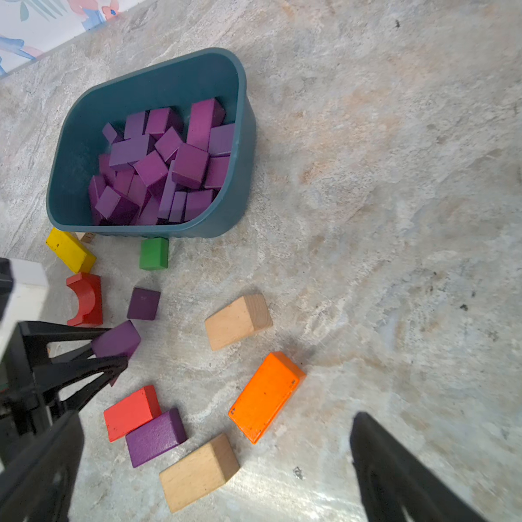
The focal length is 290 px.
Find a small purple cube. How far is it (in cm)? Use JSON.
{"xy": [162, 433], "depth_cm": 28.9}
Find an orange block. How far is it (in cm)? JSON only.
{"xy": [278, 377], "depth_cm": 23.6}
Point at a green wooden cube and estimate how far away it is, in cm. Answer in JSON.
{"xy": [153, 247], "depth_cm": 33.7}
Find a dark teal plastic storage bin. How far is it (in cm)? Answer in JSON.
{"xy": [202, 75], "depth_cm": 28.5}
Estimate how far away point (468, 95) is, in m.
0.24
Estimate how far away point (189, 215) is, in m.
0.30
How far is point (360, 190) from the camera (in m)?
0.26
